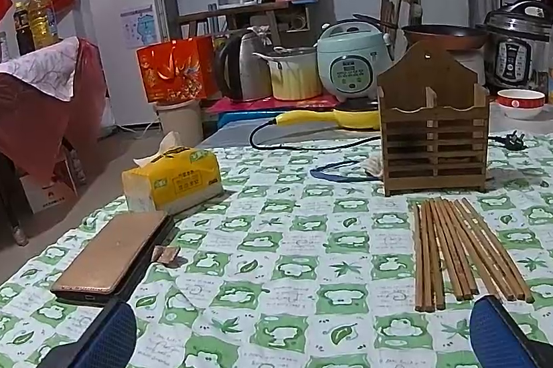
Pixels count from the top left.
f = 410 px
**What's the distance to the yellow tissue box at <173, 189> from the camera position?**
Close to 53.2 centimetres.

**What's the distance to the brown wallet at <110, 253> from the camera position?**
Close to 41.2 centimetres.

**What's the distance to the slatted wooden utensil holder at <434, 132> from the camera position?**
Close to 51.6 centimetres.

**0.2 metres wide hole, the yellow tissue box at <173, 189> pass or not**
Yep

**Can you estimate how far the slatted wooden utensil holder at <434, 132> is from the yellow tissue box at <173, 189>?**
I'd say 35.3 centimetres.

